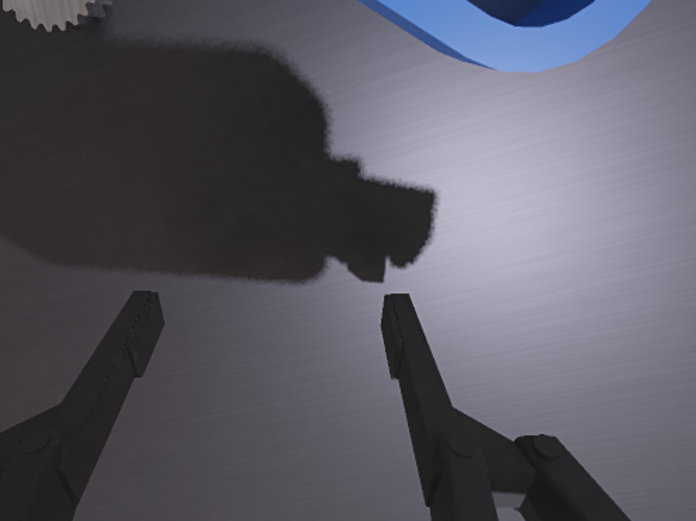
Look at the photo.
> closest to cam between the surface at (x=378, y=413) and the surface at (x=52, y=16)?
surface at (x=52, y=16)
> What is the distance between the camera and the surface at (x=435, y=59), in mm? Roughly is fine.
110
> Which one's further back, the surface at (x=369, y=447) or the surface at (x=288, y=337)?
surface at (x=369, y=447)
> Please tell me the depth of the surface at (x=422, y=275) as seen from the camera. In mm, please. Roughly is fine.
138
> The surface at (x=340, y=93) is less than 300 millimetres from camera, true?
Yes
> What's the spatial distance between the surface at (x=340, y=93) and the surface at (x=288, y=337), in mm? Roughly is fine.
80
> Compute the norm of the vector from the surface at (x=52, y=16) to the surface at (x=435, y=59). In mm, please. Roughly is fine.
91
